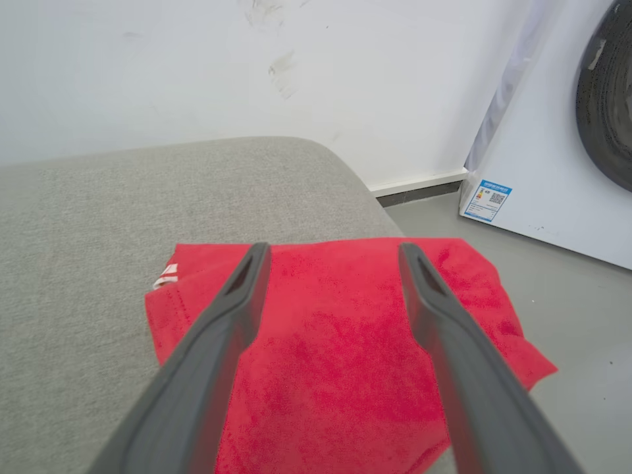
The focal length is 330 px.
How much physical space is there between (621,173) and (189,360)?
0.808m

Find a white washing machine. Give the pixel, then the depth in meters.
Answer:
(622,131), 0.526 meters

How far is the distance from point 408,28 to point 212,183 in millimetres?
454

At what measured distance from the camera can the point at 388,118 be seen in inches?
25.28

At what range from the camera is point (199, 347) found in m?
0.071

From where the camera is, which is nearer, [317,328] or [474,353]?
[474,353]

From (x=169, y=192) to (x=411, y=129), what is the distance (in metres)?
0.548

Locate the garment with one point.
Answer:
[339, 342]

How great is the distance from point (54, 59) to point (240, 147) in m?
0.295

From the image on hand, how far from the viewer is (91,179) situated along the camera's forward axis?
0.985ft

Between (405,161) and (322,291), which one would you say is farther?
(405,161)

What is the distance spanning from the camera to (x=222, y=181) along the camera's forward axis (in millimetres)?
312

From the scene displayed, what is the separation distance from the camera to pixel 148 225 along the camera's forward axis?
256 millimetres

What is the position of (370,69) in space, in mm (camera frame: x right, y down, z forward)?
(96, -298, 561)

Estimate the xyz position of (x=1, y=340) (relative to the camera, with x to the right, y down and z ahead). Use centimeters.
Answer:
(-17.5, 5.8, 17.9)

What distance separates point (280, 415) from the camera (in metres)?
0.145

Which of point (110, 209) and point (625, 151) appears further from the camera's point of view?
point (625, 151)

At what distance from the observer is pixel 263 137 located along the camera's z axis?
1.313 ft

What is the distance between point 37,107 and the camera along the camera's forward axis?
0.448 meters
